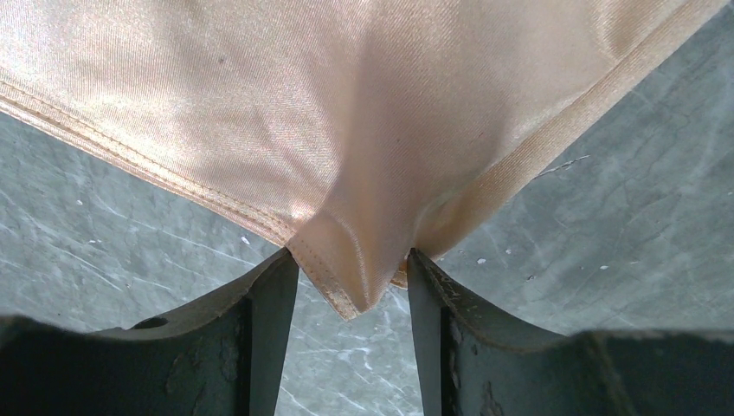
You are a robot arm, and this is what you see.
> Q: distance between the napkin at [346, 104] and the spot at pixel [318, 226]? Give it in mm.
48mm
> Is the spot at pixel [555, 350] more in the foreground than the napkin at [346, 104]?
yep
> What is the distance between the camera and the spot at pixel [253, 168]? Give it in mm.
129mm
> whether the spot at pixel [663, 380] is farther from the viewer than the spot at pixel [318, 226]
nope
